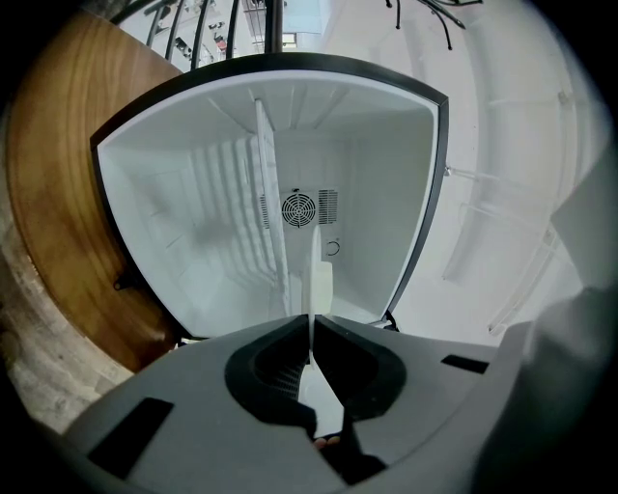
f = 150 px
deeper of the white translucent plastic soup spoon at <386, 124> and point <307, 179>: not in this picture
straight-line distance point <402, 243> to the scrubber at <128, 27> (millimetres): not in view
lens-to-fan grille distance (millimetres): 376
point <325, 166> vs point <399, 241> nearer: point <399, 241>
